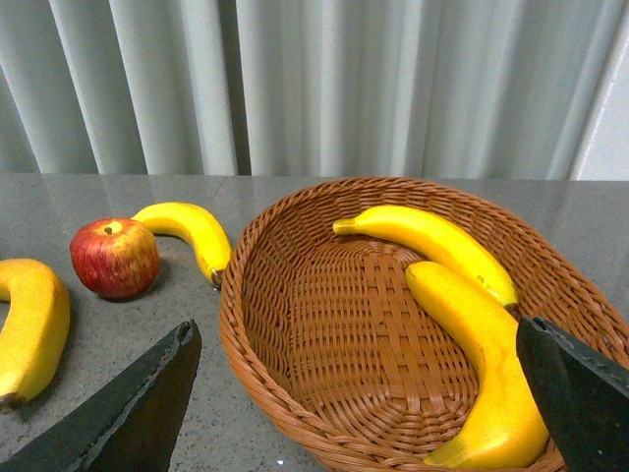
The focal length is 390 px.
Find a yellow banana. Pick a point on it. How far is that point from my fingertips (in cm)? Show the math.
Where the fingertips would meet: at (346, 328), depth ≈ 10.0 cm
Yellow banana: at (420, 230), depth ≈ 38.5 cm
Forward = object depth - fingertip depth = 38.5 - 10.0 = 28.5 cm
Right of the fingertips ≈ 9.5 cm
Down from the fingertips ≈ -3.2 cm
Straight-line distance = sqrt(forward^2 + right^2 + down^2) = sqrt(28.5^2 + 9.5^2 + (-3.2)^2) = 30.2 cm
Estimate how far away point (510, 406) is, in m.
0.203
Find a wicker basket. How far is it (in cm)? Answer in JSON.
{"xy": [330, 344], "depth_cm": 29.8}
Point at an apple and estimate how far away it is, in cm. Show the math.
Pixel: (114, 255)
Opposite edges: (107, 218), (123, 297)
Apparent size = sqrt((123 - 107)^2 + (297 - 218)^2) = 81 px
Actual size ≈ 7.4 cm
Distance = focal length * actual size / apparent size = 390 * 7.4 / 81 = 35.6 cm
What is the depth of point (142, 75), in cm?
57.6
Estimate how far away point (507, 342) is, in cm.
24.4
